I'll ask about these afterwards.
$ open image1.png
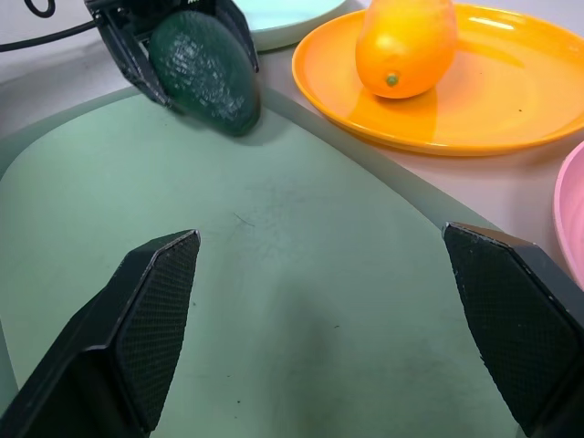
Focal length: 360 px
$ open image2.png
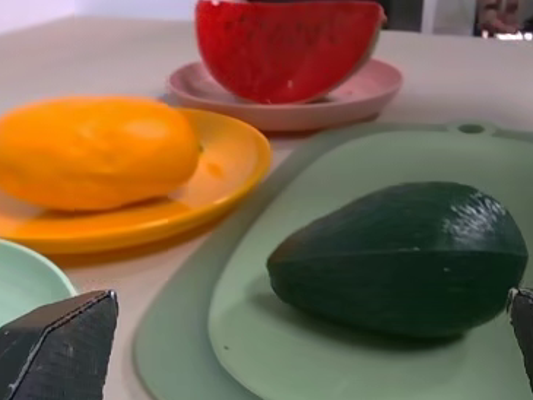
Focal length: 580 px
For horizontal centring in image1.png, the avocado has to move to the right.
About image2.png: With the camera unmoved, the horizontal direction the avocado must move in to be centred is left.
